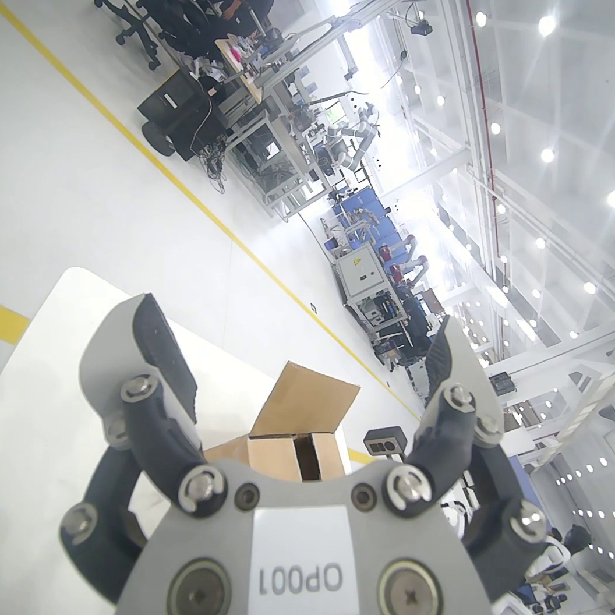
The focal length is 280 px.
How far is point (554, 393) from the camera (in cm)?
652.1
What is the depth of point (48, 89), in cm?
126.0
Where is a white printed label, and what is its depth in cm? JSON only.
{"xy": [301, 569], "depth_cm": 4.9}
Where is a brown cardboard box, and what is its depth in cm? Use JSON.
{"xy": [292, 442], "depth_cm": 46.5}
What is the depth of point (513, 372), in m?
6.42
